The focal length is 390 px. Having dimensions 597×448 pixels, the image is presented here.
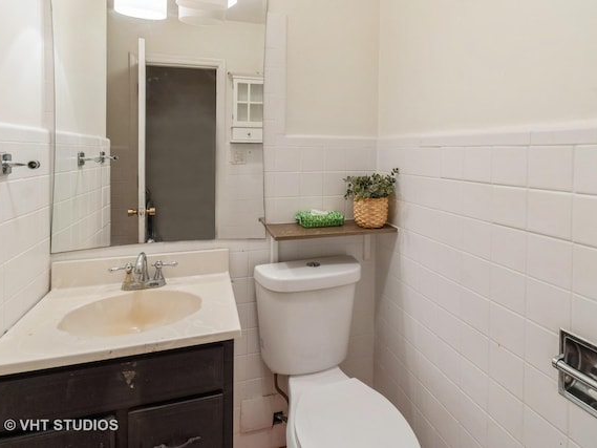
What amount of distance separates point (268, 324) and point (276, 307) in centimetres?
9

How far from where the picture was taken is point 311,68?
1.64 meters

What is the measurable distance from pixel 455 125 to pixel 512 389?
2.60 ft

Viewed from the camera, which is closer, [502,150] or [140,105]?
[502,150]

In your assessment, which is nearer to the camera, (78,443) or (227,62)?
(78,443)

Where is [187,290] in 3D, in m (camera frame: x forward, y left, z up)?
(1.40, 0.40, -0.24)

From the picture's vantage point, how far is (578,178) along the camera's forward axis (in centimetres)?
83

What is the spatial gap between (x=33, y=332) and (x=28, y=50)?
0.84 m

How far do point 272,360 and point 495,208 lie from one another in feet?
3.32

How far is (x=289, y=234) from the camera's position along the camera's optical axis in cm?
145

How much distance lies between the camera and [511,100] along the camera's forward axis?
1.01 metres

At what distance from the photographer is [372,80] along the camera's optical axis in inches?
67.6

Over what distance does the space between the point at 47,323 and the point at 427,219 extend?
126 cm

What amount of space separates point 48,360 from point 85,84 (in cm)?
98

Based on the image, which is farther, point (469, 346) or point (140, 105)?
point (140, 105)

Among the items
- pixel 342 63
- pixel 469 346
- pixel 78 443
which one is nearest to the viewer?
pixel 78 443

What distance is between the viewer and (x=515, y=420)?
3.35 ft

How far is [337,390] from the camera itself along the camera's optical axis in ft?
4.56

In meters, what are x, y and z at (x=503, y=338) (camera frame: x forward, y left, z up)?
(1.05, -0.56, -0.31)

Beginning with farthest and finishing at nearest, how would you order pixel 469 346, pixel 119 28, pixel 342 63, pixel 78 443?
pixel 342 63
pixel 119 28
pixel 469 346
pixel 78 443

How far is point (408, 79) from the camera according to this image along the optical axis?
1494mm

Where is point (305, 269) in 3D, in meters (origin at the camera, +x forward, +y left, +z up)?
(1.55, -0.03, -0.18)

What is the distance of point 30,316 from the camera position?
1.17 m
